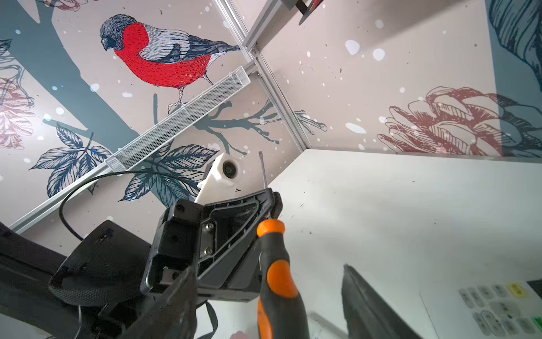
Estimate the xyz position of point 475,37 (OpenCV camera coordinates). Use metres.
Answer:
(0.292, -0.171, 0.270)

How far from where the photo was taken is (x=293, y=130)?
777 millimetres

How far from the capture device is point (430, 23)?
298 millimetres

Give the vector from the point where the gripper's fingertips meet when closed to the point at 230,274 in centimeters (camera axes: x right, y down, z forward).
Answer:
(-2.9, 2.7, 5.1)

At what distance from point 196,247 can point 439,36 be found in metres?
0.44

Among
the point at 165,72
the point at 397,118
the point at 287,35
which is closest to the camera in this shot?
the point at 397,118

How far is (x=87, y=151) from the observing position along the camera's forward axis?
0.55 meters

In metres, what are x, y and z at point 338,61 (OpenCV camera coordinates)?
(0.167, -0.240, 0.465)

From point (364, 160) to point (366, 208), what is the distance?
6.33 inches

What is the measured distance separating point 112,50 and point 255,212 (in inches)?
27.24

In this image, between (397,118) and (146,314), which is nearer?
(146,314)

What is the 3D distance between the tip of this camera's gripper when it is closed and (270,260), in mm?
17

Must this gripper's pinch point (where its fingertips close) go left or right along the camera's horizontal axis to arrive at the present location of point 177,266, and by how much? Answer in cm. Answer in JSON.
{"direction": "left", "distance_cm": 7.3}

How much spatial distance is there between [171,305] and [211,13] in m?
0.79

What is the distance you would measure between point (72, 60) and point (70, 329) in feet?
2.08

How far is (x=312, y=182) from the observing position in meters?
0.55

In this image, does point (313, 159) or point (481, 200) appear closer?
point (481, 200)

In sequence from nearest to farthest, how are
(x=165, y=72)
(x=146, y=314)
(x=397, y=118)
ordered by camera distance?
(x=146, y=314)
(x=397, y=118)
(x=165, y=72)

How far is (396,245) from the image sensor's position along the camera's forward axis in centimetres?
28.6

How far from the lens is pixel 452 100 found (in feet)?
1.09

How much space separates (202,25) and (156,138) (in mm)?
380

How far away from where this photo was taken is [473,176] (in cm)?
29.8

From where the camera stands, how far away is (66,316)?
188mm

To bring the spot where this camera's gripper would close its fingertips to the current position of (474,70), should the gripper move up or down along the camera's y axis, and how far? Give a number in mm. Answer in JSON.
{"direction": "up", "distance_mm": 187}

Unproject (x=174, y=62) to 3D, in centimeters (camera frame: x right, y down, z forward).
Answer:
(-30.6, -31.2, 61.0)

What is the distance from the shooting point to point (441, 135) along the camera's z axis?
0.38 m

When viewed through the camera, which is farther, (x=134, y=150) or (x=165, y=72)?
(x=165, y=72)
